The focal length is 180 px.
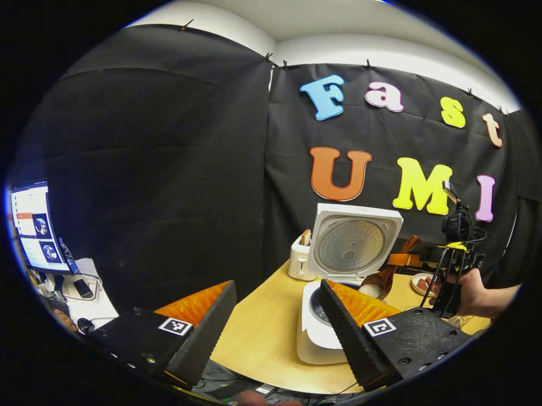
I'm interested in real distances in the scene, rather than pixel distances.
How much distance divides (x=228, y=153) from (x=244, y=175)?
15.3 cm

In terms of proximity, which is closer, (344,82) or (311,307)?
(311,307)

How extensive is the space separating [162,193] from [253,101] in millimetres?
685

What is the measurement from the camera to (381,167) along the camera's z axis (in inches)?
30.09

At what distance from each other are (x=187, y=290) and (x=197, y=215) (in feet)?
1.370

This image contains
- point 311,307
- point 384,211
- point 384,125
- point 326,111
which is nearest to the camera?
point 311,307

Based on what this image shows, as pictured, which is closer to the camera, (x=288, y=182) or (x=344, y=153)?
(x=344, y=153)

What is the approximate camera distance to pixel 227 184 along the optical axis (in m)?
0.807

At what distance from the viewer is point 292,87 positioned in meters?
0.887

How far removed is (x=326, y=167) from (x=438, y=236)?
30.29 inches

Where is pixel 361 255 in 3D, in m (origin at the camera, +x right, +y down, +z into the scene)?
(0.236, 0.158, 0.416)

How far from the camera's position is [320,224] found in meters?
0.393

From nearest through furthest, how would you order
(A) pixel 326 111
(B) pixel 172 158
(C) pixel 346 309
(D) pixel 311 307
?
(C) pixel 346 309 < (D) pixel 311 307 < (B) pixel 172 158 < (A) pixel 326 111

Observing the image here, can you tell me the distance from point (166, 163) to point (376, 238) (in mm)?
727

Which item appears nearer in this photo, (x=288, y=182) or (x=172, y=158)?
(x=172, y=158)

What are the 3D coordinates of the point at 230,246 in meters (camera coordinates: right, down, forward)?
(-0.209, 0.249, 0.869)

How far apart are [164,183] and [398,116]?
45.48 inches

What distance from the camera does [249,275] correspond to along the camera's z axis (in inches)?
39.43

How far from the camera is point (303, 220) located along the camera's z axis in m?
0.955

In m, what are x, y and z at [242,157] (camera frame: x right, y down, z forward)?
(-0.141, -0.254, 0.844)

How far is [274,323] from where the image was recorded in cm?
40.4

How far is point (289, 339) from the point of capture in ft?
1.119

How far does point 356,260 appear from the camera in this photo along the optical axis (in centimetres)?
42.5
